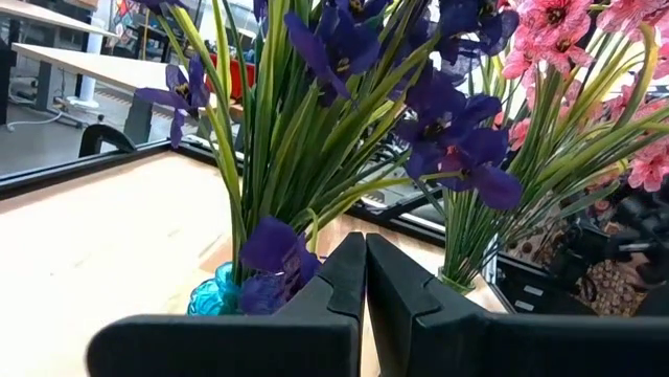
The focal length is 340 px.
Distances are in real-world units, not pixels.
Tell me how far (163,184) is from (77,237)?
212mm

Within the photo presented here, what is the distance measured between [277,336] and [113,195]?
0.55 meters

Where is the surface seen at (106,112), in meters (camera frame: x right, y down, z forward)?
(-2.285, -0.779, 3.321)

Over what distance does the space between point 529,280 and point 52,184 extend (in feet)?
3.06

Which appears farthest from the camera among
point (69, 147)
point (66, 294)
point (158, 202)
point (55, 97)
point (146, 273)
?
point (55, 97)

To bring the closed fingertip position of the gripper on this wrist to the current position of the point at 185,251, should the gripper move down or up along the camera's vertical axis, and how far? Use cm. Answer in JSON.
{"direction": "down", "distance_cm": 5.7}

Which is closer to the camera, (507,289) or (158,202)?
(158,202)

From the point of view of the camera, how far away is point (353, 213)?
0.78 meters

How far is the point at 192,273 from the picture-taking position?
15.23 inches

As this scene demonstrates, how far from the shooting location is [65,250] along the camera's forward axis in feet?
1.14

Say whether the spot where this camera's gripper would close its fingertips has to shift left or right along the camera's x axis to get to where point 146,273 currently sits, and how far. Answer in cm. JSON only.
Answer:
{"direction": "left", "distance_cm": 21.3}

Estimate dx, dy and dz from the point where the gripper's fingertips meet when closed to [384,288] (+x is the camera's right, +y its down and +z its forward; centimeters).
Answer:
(0.1, 0.4, -3.1)

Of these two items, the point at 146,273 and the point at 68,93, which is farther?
the point at 68,93

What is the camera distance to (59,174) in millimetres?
462

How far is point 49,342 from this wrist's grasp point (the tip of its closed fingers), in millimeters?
286

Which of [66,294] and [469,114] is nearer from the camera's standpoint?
[469,114]

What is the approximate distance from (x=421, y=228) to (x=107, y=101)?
12.296 ft

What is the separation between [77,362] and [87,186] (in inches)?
12.37

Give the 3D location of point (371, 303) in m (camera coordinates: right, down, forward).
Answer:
(0.009, 0.030, 0.090)

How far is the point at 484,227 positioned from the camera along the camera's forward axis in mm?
295

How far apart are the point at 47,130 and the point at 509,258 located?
350.0 centimetres

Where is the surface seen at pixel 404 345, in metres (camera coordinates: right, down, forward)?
(0.013, 0.030, 0.066)

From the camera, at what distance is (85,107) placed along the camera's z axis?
3275 mm

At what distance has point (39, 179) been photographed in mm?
434

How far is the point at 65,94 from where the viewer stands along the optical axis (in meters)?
3.26

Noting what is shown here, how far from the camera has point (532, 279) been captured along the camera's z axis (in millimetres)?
794

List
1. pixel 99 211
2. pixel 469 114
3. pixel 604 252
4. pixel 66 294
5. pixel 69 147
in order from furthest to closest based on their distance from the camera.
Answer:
1. pixel 69 147
2. pixel 604 252
3. pixel 99 211
4. pixel 66 294
5. pixel 469 114
